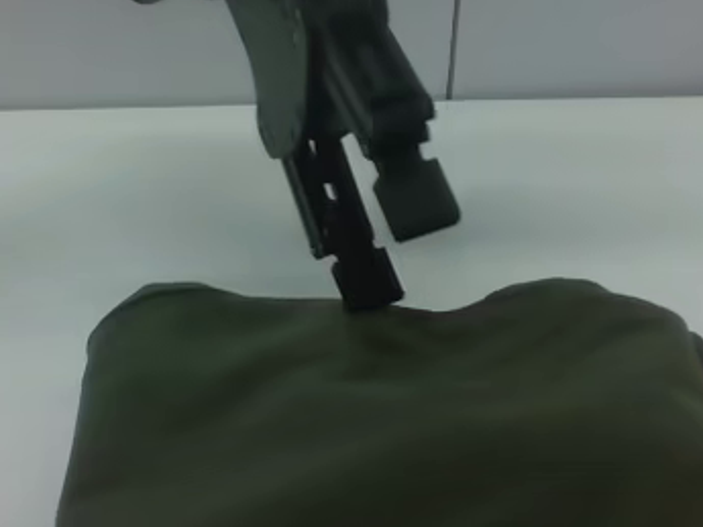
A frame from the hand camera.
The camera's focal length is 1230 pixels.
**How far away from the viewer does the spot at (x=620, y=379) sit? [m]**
0.451 metres

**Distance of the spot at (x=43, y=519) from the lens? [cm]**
38.6 centimetres

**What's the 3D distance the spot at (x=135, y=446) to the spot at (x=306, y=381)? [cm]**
6.9 centimetres

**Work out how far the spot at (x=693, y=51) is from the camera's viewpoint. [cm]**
80.7 centimetres

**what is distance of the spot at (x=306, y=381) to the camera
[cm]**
44.3 centimetres

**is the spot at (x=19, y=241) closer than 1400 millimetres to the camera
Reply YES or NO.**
YES

